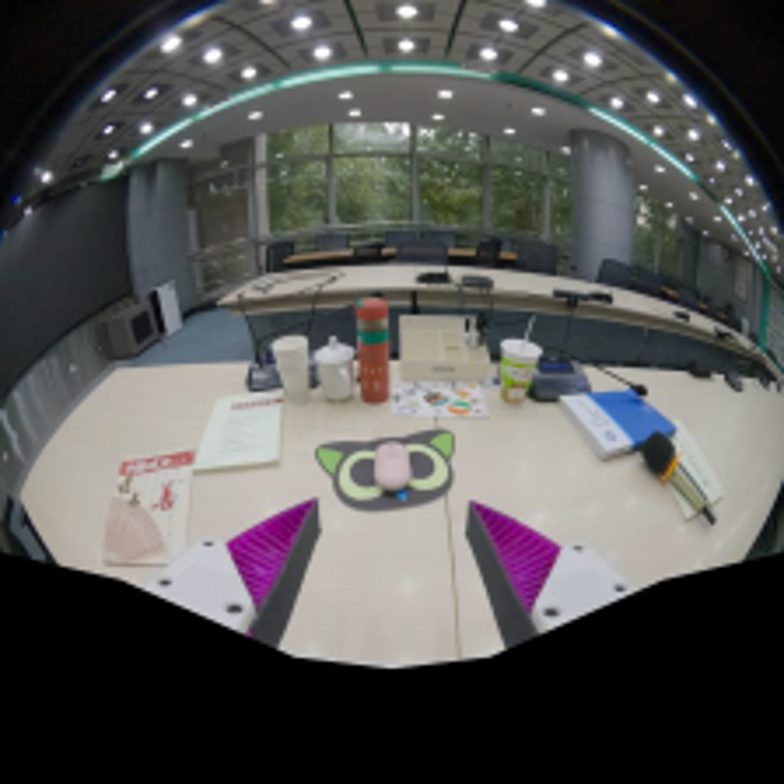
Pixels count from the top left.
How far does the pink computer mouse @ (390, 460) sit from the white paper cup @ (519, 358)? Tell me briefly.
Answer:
About 33.5 cm.
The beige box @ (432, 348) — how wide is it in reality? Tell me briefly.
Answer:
Somewhere near 21.5 cm.
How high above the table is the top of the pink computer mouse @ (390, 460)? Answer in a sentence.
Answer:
Its top is 4.0 cm up.
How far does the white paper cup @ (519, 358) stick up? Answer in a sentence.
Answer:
I'd say 13.4 cm.
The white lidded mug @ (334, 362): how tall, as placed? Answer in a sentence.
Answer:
Its top is 12.1 cm up.
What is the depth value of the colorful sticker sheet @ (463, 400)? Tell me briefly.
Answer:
Depth: 67.8 cm.
